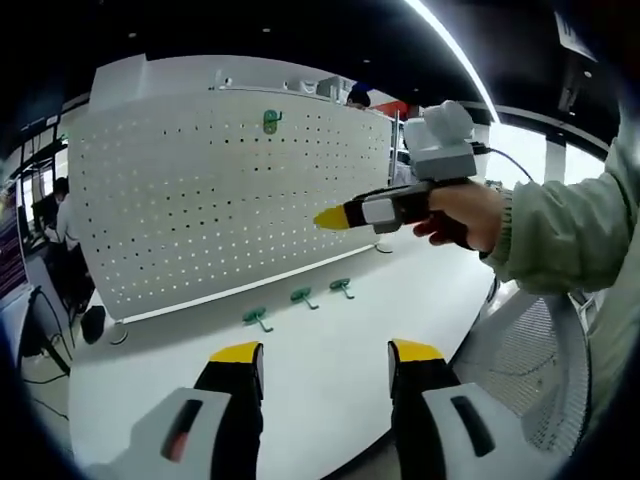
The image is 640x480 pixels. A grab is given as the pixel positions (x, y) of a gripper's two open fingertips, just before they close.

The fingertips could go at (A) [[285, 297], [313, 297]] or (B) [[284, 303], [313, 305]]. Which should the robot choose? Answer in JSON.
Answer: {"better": "A", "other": "slips"}

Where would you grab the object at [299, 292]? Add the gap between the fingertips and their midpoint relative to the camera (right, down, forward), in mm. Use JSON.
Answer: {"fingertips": [[279, 296], [320, 298]], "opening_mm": 77, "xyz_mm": [-43, 97, 384]}

